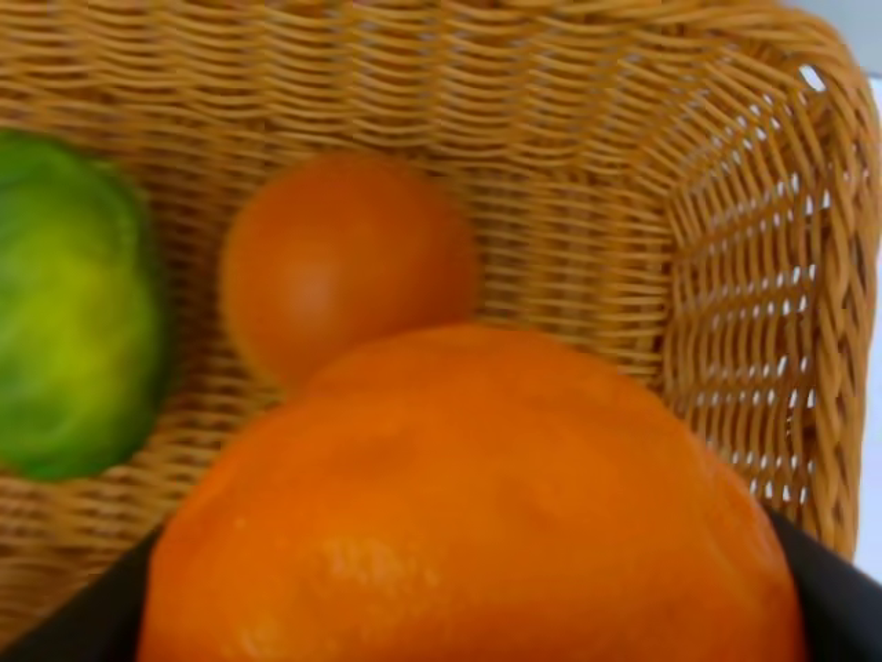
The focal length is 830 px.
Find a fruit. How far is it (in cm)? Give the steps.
Position in the image: (84, 309)
Edges: (84, 155), (84, 475)
Size in pixels = 475 - 155 = 320 px
Physical size ~ 7.8 cm
Depth = focal length * physical size / size in pixels = 830 * 7.8 / 320 = 20.2 cm
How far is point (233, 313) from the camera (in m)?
0.209
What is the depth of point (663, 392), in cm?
26.0
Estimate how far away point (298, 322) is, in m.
0.198
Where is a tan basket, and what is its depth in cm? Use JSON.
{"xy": [663, 162], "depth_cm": 25.3}
